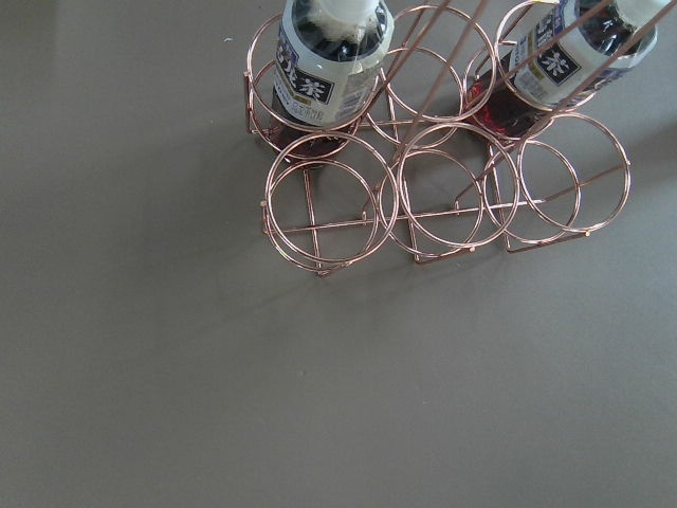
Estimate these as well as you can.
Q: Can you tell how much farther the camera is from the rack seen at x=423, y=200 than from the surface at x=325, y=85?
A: around 17.5 centimeters
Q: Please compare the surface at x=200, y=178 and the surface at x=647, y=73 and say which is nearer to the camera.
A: the surface at x=200, y=178
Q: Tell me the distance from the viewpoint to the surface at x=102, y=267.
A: around 39.1 centimeters
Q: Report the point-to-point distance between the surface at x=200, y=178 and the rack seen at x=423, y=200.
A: around 19.6 centimeters
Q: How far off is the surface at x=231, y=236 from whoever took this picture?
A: around 41.2 centimeters
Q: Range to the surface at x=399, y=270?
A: around 43.3 centimeters
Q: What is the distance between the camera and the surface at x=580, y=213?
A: around 47.2 centimeters
